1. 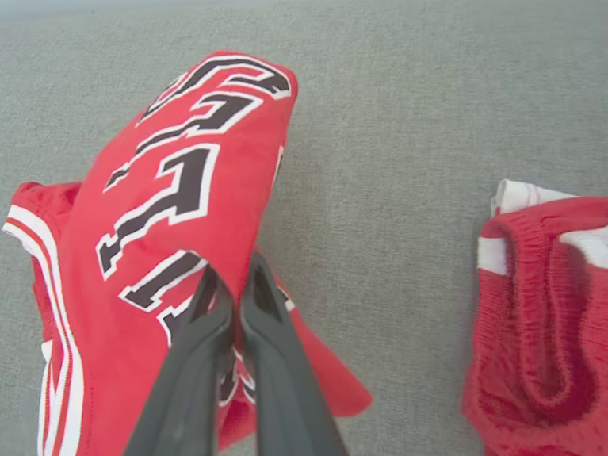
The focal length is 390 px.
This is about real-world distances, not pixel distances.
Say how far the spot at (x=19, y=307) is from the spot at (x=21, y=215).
~10.0 centimeters
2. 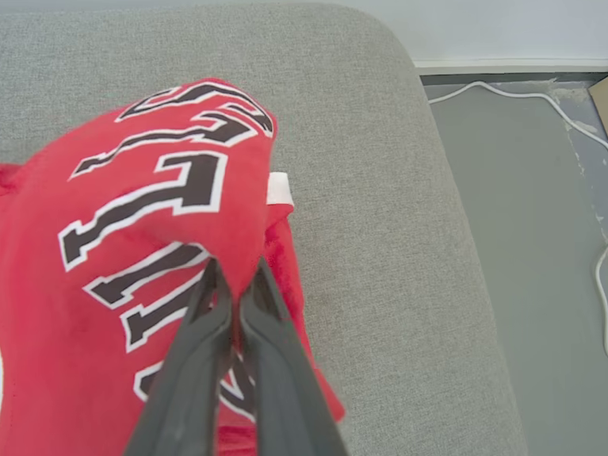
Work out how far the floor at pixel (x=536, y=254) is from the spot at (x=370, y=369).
~74.4 centimeters
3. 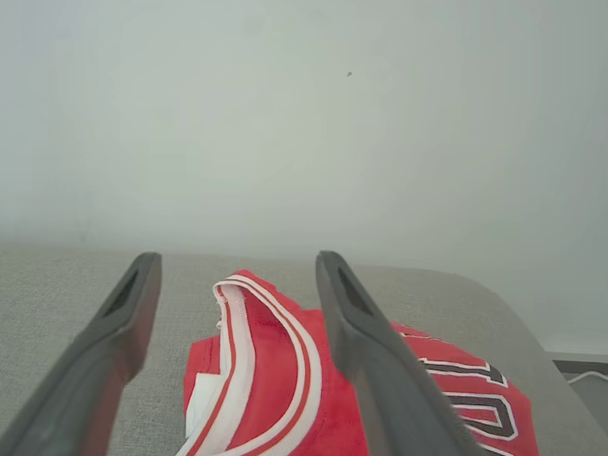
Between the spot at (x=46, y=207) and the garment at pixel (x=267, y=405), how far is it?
~53.4 centimeters
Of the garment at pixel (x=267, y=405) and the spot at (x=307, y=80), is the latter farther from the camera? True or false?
True
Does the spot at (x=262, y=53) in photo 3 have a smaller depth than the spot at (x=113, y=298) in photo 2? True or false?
False
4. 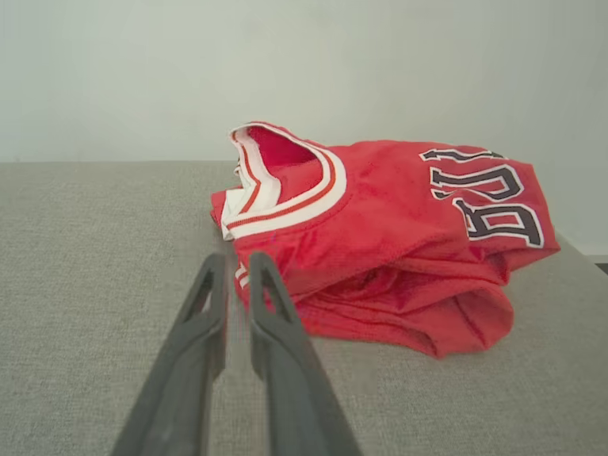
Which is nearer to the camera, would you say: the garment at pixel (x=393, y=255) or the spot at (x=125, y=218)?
The garment at pixel (x=393, y=255)
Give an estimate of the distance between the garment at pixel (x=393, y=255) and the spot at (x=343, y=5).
~46.4 centimeters
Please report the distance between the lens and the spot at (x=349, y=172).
~26.5 centimeters
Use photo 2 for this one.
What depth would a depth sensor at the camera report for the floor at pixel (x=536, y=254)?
~88.3 centimeters
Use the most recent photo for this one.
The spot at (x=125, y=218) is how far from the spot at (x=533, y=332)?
~31.3 centimeters
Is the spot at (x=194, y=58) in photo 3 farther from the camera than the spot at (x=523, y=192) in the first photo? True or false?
True
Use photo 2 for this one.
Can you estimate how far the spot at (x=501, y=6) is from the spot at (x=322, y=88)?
~43.0 centimeters
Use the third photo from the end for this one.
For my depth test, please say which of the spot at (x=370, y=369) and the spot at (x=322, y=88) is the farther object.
The spot at (x=322, y=88)
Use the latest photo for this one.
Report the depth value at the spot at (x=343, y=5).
~55.0 centimeters
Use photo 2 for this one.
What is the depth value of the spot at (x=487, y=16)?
~61.0 centimeters
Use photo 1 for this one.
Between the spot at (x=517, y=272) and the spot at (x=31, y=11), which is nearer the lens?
The spot at (x=517, y=272)
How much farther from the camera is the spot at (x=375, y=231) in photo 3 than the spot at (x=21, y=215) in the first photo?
44.5 centimeters
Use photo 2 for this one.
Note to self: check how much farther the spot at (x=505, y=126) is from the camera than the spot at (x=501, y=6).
~34.6 centimeters
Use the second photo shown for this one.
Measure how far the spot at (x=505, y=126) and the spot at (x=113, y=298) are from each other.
~99.7 centimeters
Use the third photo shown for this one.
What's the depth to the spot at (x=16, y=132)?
~50.9 centimeters
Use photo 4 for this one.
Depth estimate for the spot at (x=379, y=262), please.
~21.8 centimeters
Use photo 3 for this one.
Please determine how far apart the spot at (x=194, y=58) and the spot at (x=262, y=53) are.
~8.7 centimeters
